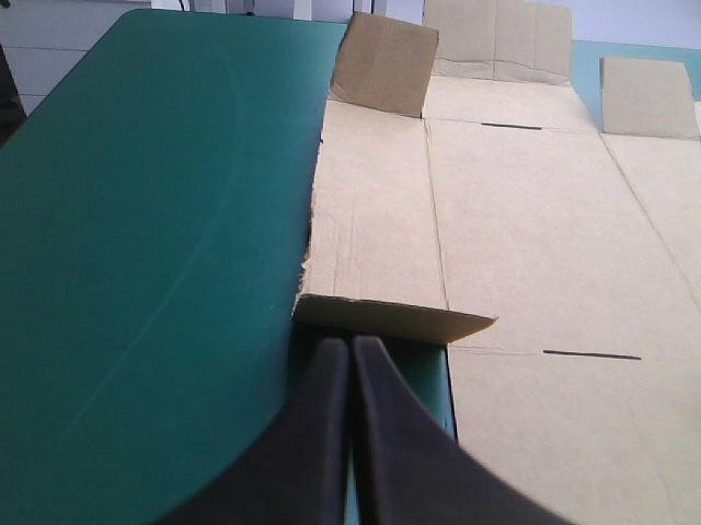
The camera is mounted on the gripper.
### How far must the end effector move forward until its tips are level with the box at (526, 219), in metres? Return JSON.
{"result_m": 0.322}

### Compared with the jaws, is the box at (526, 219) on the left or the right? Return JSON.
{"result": "right"}

